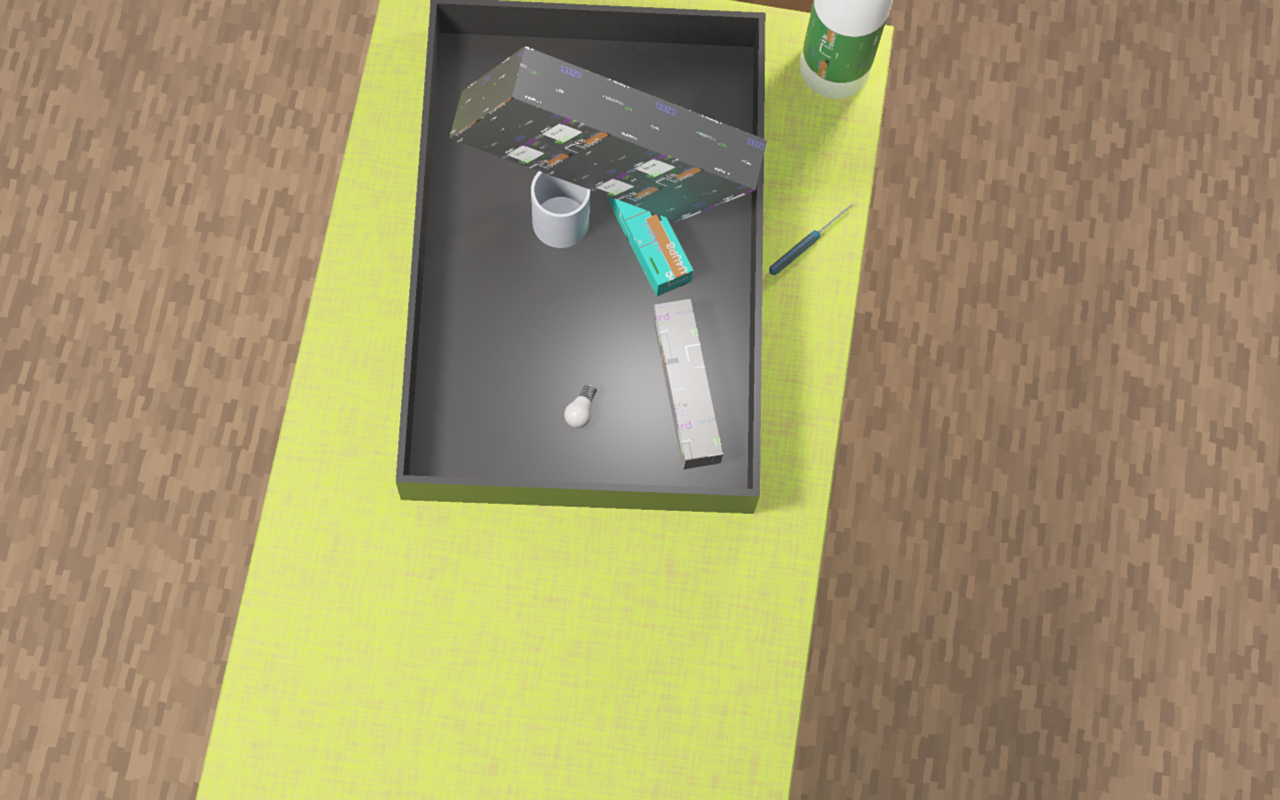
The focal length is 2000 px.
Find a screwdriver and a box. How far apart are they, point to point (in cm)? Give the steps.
Screwdriver: at (800, 247), depth: about 235.6 cm
Box: at (687, 384), depth: about 226.6 cm
Difference in the image plane: about 21.2 cm
Depth difference = 235.6 - 226.6 = 9.0 cm
Distance = sqrt(difference in the image plane^2 + depth difference^2) = sqrt(21.2^2 + 9.0^2) = 23.0 cm
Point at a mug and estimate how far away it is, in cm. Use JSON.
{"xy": [559, 211], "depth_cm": 236.6}
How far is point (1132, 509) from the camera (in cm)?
296.2
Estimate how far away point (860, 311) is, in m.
3.046
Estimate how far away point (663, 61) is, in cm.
243.8
